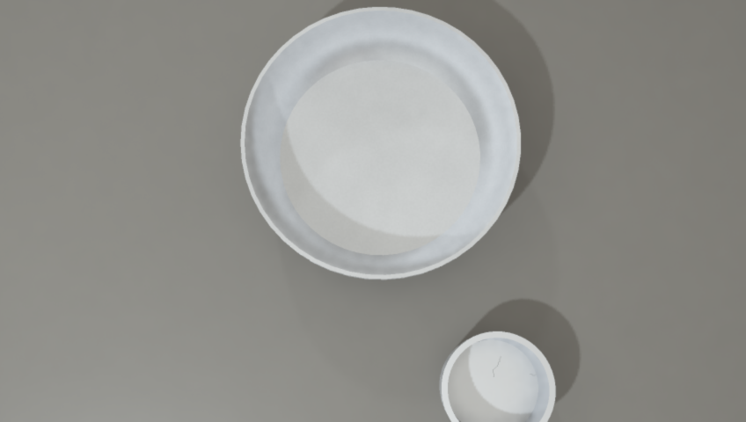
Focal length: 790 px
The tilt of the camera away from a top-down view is 10°.
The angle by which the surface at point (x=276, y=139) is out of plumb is 45°.
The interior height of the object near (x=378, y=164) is 2.6 centimeters.
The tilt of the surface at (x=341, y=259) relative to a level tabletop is 56°.
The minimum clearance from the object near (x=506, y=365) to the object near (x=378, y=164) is 2.7 centimeters.
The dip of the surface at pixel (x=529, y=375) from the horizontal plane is 0°.
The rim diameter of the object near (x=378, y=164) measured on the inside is 9.9 centimeters.
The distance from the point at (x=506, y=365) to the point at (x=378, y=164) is 9.1 centimeters.
